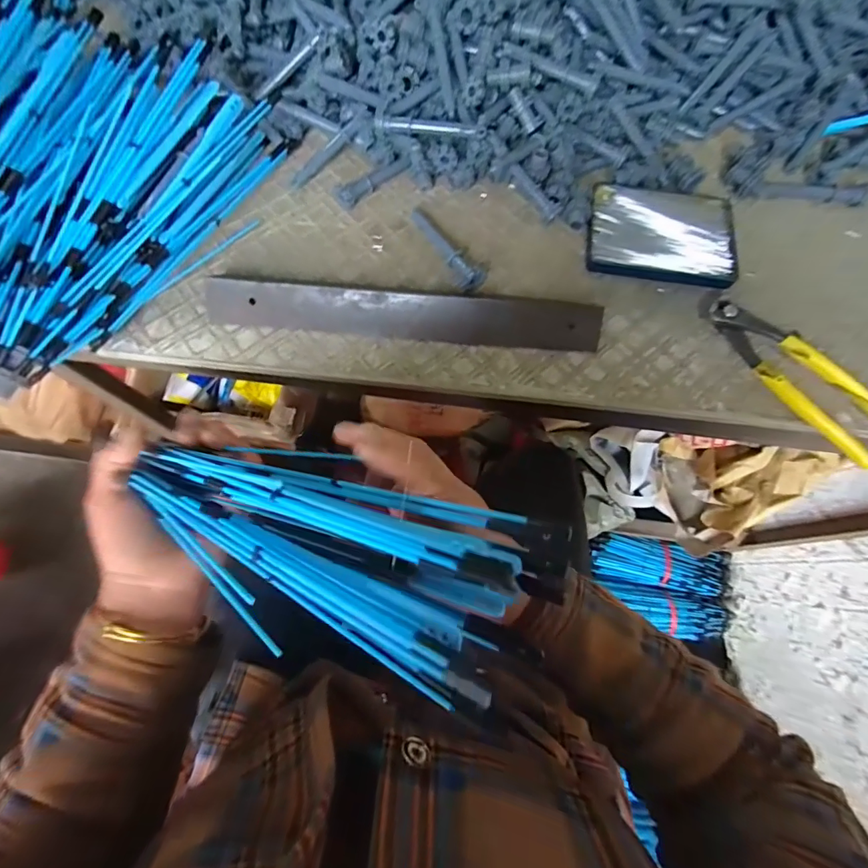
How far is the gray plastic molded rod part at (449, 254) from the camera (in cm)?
38.4
